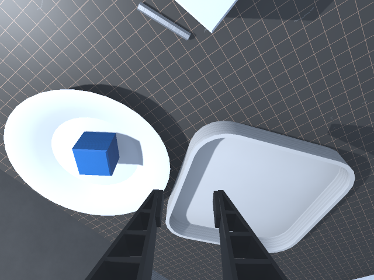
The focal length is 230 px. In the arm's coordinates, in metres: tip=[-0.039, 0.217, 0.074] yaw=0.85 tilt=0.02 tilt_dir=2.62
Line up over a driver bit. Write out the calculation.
Driver bit: pixel (163, 21)
Where the gripper would land: (190, 98)
Offset right in the picture ≈ -0.021 m
Offset up in the picture ≈ 0.068 m
Picture right, in the arm's axes = (cos(yaw), sin(yaw)) = (cos(0.85), sin(0.85)) = (0.660, 0.751)
Picture up, in the arm's axes = (-sin(yaw), cos(yaw)) = (-0.751, 0.660)
Move = offset right × picture right + offset up × picture up = -0.021 × (0.660, 0.751) + 0.068 × (-0.751, 0.660) = (-0.065, 0.029) m
Goal = tip + move = (-0.039, 0.217) + (-0.065, 0.029) = (-0.104, 0.246) m
Distance to move = √((-0.065)² + 0.029²) = 0.071 m
Lined up before moving (within 0.02 m)? 0.071 ≥ 0.02, so no
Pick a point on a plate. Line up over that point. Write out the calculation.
Plate: pixel (52, 160)
Where the gripper would land: (190, 98)
Offset right in the picture ≈ -0.154 m
Offset up in the picture ≈ -0.074 m
Picture right, in the arm's axes = (cos(yaw), sin(yaw)) = (cos(0.85), sin(0.85)) = (0.660, 0.751)
Picture up, in the arm's axes = (-sin(yaw), cos(yaw)) = (-0.751, 0.660)
Move = offset right × picture right + offset up × picture up = -0.154 × (0.660, 0.751) + (-0.074) × (-0.751, 0.660) = (-0.046, -0.164) m
Goal = tip + move = (-0.039, 0.217) + (-0.046, -0.164) = (-0.085, 0.053) m
Distance to move = √((-0.046)² + (-0.164)²) = 0.170 m
Lined up before moving (within 0.02 m)? 0.170 ≥ 0.02, so no
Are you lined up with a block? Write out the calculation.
Block: pixel (96, 153)
Where the gripper would land: (190, 98)
Offset right in the picture ≈ -0.085 m
Offset up in the picture ≈ -0.039 m
Picture right, in the arm's axes = (cos(yaw), sin(yaw)) = (cos(0.85), sin(0.85)) = (0.660, 0.751)
Picture up, in the arm's axes = (-sin(yaw), cos(yaw)) = (-0.751, 0.660)
Move = offset right × picture right + offset up × picture up = -0.085 × (0.660, 0.751) + (-0.039) × (-0.751, 0.660) = (-0.027, -0.090) m
Goal = tip + move = (-0.039, 0.217) + (-0.027, -0.090) = (-0.066, 0.127) m
Distance to move = √((-0.027)² + (-0.090)²) = 0.094 m
Lined up (within 0.02 m)? 0.094 ≥ 0.02, so no
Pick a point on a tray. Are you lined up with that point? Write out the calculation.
Tray: pixel (256, 183)
Where the gripper would land: (190, 98)
Offset right in the picture ≈ 0.081 m
Offset up in the picture ≈ -0.109 m
Picture right, in the arm's axes = (cos(yaw), sin(yaw)) = (cos(0.85), sin(0.85)) = (0.660, 0.751)
Picture up, in the arm's axes = (-sin(yaw), cos(yaw)) = (-0.751, 0.660)
Move = offset right × picture right + offset up × picture up = 0.081 × (0.660, 0.751) + (-0.109) × (-0.751, 0.660) = (0.135, -0.011) m
Goal = tip + move = (-0.039, 0.217) + (0.135, -0.011) = (0.096, 0.206) m
Distance to move = √(0.135² + (-0.011)²) = 0.135 m
Lined up (within 0.02 m)? 0.135 ≥ 0.02, so no
